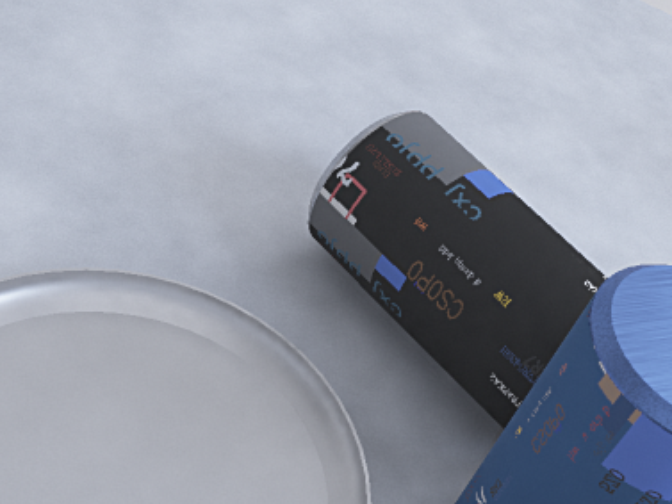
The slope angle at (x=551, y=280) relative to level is 15 deg.
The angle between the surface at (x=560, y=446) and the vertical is 0 deg.
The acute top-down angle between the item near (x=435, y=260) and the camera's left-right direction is 47 deg.
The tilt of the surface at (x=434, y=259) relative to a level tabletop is 56 deg.
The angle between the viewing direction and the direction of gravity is 47 deg.
